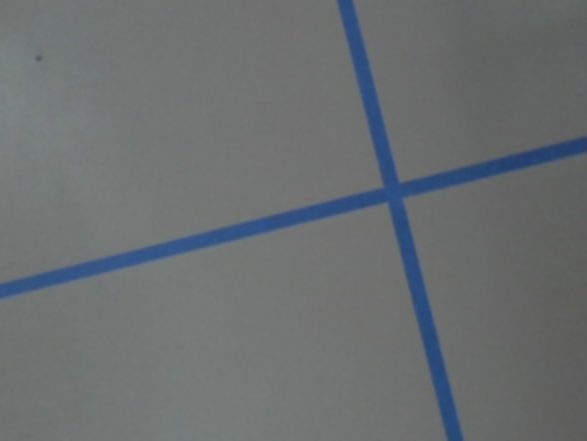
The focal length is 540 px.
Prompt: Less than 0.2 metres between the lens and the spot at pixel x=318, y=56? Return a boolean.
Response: false

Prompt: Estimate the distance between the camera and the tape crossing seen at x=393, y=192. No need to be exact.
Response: I'd estimate 0.36 metres.

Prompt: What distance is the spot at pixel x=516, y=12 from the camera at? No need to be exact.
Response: Somewhere near 0.35 metres.

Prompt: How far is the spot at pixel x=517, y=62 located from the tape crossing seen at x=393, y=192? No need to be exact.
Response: I'd say 0.11 metres.

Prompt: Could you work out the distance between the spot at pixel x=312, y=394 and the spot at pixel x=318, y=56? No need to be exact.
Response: approx 0.23 metres

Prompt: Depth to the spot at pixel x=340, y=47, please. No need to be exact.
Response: It's about 0.36 metres away.

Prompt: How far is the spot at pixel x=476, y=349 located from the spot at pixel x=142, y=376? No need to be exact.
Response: Somewhere around 0.23 metres.

